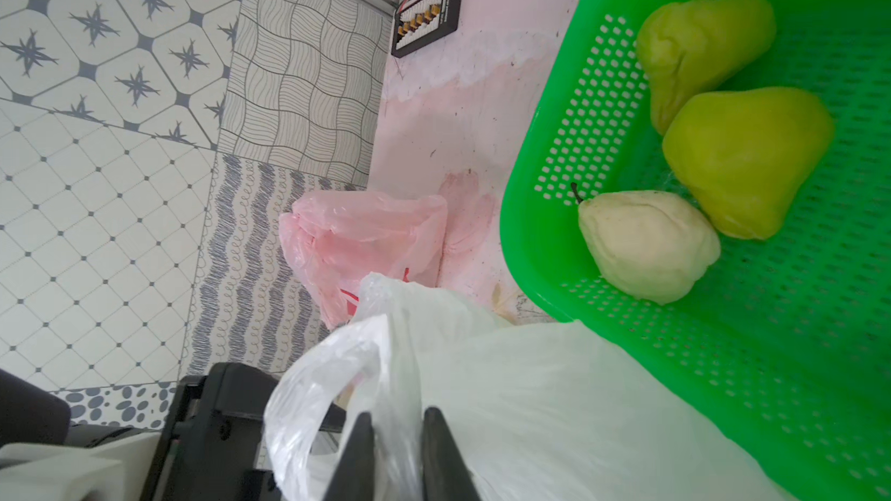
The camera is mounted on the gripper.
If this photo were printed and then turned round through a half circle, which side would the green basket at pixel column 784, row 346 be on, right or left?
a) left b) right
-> a) left
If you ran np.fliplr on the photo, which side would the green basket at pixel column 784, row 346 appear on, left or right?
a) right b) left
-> b) left
